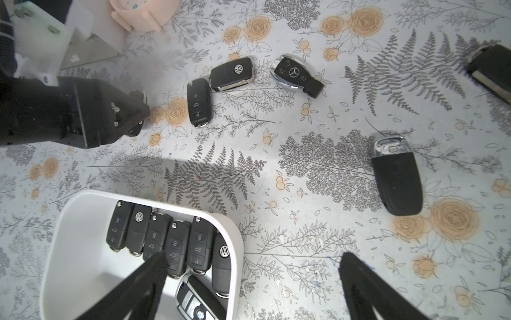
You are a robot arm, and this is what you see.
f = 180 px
**Question:** Relative to the gripper's fingertips, which is closer, the VW-badged key at (231,73) or the larger smart fob?
**Answer:** the larger smart fob

**Question:** Would translating the gripper in the image's +x direction increase its horizontal distance from the flip key at (197,102)? (Y/N)
**Answer:** Y

**Question:** Does a forward translation of 20 inches carry the gripper's fingertips past the point level with the flip key at (197,102)? (Y/N)
**Answer:** Y

**Question:** Going by the picture alone, is the flip key at (197,102) up or down from the larger smart fob? One word.
**Answer:** up

